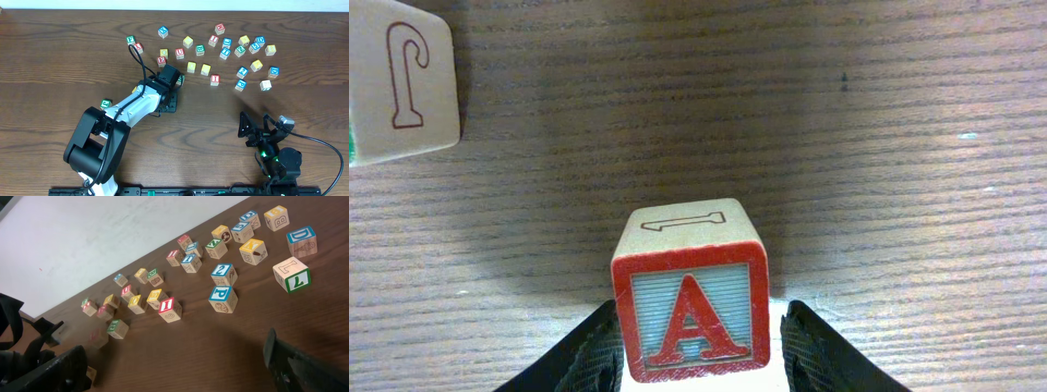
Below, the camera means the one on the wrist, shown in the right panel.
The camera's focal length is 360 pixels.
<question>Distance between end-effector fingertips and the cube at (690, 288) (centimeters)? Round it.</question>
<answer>3 centimeters</answer>
